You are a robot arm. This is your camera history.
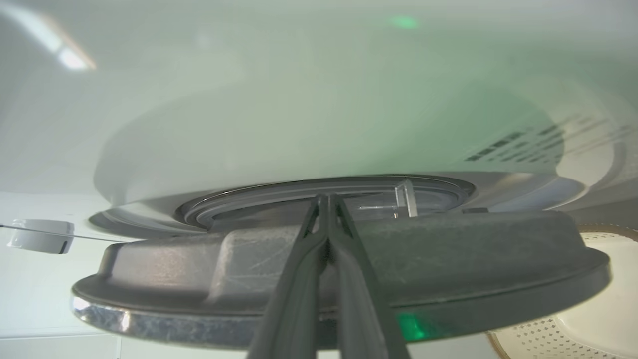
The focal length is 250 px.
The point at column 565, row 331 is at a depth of 15.1 inches.
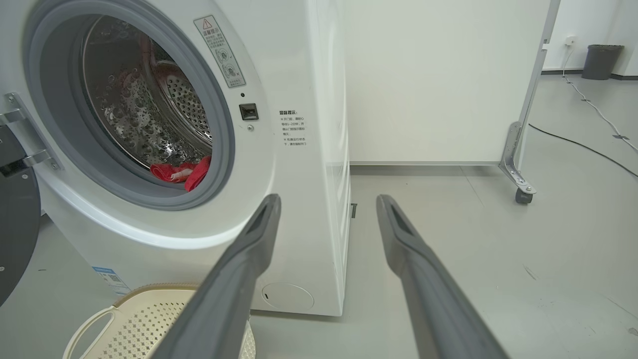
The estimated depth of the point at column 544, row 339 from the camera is 18.1 inches.
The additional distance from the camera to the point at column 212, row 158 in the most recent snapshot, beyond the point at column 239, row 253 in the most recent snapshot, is 10.9 inches.
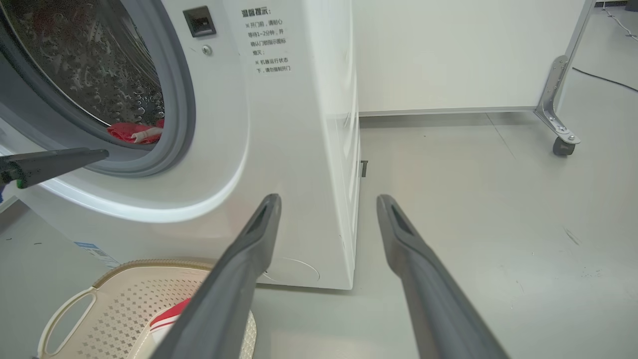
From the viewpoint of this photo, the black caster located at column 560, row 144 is 26.1 inches away.
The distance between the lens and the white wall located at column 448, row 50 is 26.8 inches.
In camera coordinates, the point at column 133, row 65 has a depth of 23.1 inches.
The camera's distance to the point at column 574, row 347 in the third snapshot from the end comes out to 14.5 inches.
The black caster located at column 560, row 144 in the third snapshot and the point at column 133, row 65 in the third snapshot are 45.2 inches apart.
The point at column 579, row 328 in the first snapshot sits 14.6 inches from the camera.
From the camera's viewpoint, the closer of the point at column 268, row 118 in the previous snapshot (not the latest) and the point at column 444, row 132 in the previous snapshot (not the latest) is the point at column 268, row 118 in the previous snapshot (not the latest).
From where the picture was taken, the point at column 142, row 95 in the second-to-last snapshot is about 25.4 inches away.
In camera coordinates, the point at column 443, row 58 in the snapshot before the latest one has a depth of 29.0 inches.
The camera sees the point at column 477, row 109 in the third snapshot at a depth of 30.9 inches.
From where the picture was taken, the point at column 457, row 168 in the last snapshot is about 27.7 inches away.
